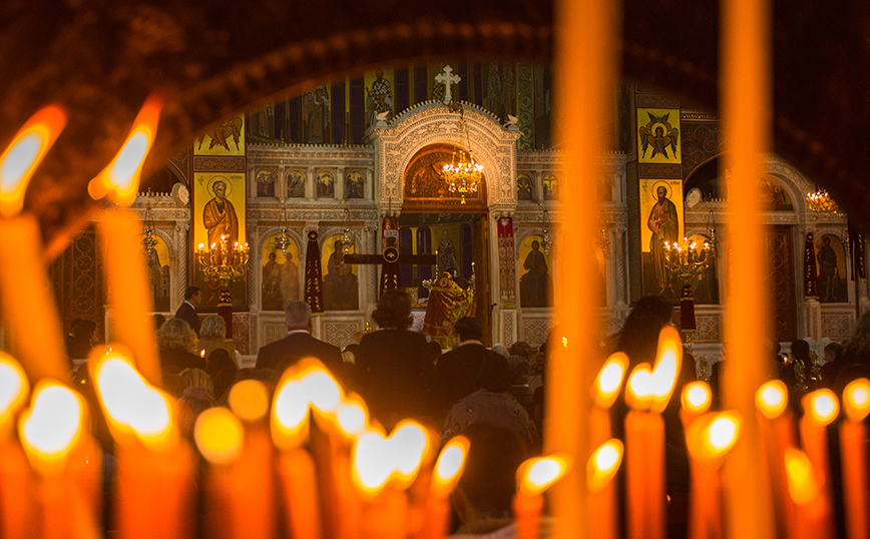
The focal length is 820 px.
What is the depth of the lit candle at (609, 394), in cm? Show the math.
Endpoints: (617, 352), (593, 450)
True size ≈ 38.1 cm
Size in pixels = √((617 − 593)² + (450 − 352)²) = 101 px
Distance = focal length × true size ÷ size in pixels = 820 × 38.1 ÷ 101 = 309.3 cm
